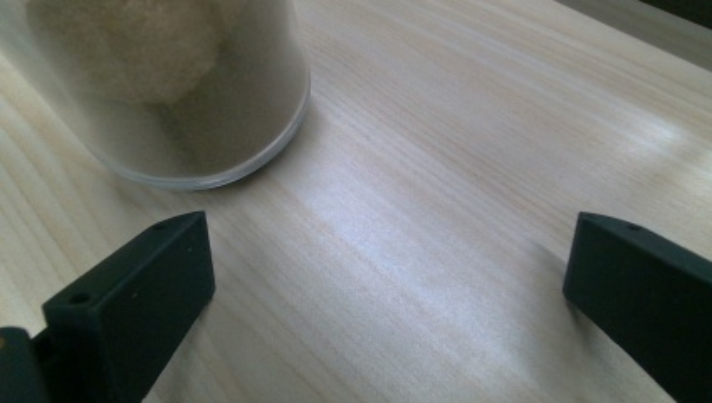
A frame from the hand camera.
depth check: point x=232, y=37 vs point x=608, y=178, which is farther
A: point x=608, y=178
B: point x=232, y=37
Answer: A
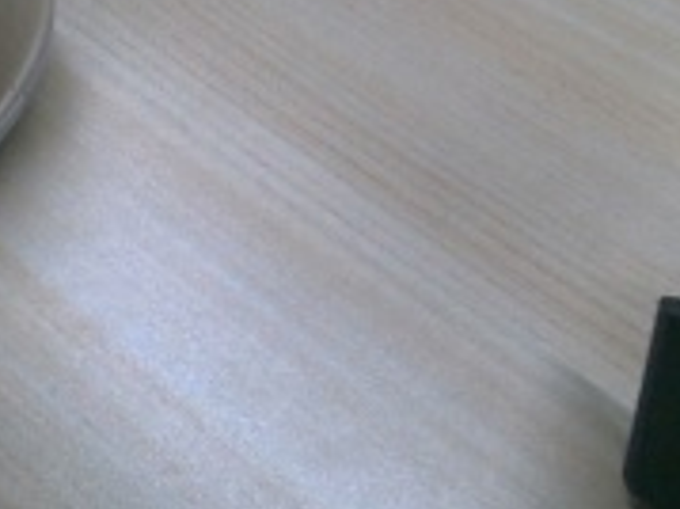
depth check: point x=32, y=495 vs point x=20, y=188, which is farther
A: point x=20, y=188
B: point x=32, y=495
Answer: A
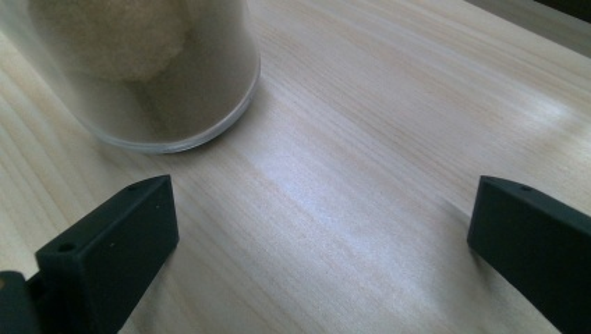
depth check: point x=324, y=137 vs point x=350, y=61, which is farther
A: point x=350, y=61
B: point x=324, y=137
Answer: A
